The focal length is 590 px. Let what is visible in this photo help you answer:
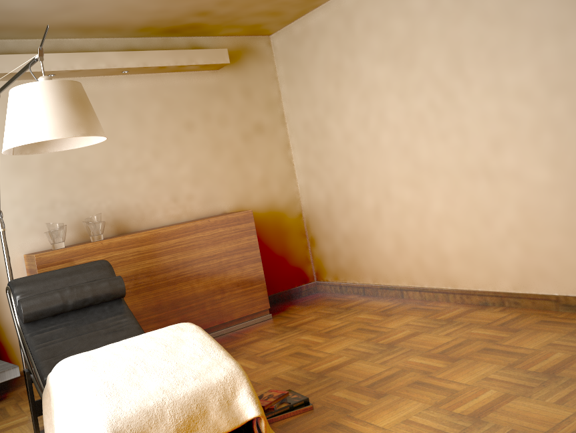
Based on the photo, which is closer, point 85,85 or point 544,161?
point 544,161

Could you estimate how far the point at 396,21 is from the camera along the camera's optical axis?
419 centimetres

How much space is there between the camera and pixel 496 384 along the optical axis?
269cm

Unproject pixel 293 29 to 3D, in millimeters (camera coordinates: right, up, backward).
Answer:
(45, 1691, -5225)

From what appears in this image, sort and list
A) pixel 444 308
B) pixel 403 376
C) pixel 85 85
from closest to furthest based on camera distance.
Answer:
pixel 403 376, pixel 444 308, pixel 85 85

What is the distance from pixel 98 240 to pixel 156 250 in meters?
0.41

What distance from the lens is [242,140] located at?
5319mm

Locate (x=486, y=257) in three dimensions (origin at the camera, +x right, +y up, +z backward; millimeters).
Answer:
(1321, -274, -3956)

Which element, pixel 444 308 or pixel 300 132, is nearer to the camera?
pixel 444 308

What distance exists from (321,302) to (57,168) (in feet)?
7.85

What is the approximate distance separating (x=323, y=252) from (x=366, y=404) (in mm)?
2785

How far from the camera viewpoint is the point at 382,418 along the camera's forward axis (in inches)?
101

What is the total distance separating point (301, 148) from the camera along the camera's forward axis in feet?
17.9

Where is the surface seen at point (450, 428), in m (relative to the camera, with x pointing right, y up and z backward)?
(0.63, -0.82, -2.36)

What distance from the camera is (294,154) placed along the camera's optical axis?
18.3ft

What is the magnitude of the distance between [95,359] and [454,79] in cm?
280

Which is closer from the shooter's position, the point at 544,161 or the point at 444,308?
the point at 544,161

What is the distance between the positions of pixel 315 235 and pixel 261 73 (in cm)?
160

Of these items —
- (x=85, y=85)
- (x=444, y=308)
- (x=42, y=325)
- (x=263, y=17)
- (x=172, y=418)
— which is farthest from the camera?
(x=263, y=17)

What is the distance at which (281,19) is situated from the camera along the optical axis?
5055mm

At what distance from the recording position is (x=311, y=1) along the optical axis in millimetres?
4686

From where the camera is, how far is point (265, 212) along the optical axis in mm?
5406

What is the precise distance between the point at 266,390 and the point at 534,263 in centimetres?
181
